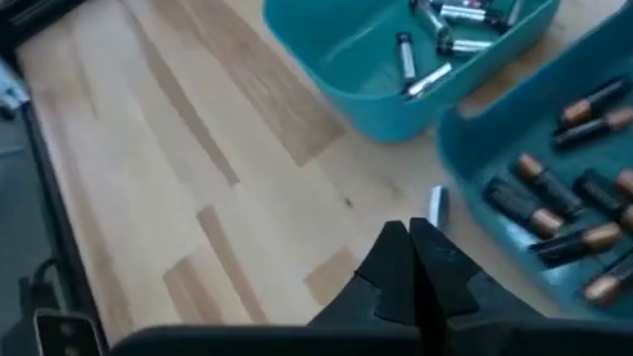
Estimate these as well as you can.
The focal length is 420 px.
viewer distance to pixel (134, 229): 35.6 cm
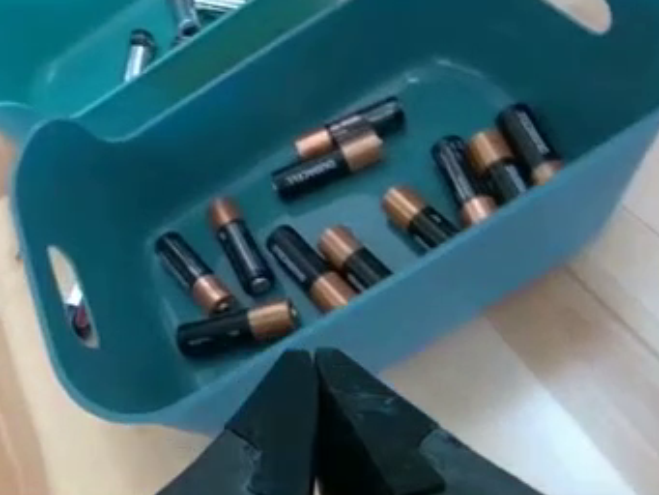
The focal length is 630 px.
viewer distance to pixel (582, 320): 22.9 cm
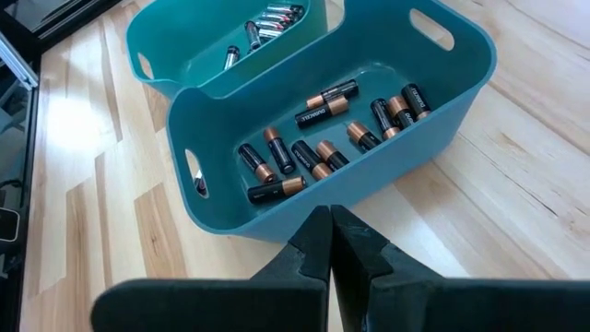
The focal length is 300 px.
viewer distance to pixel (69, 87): 48.6 cm
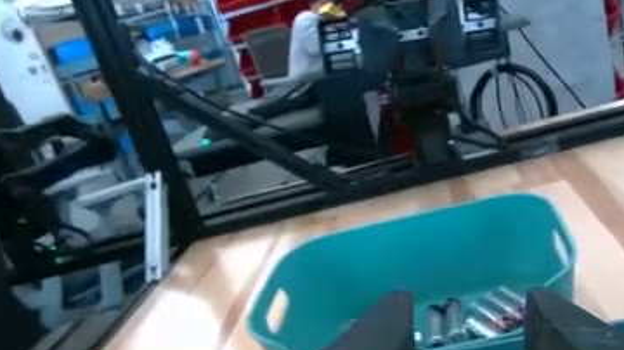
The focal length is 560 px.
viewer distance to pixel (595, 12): 235.6 cm
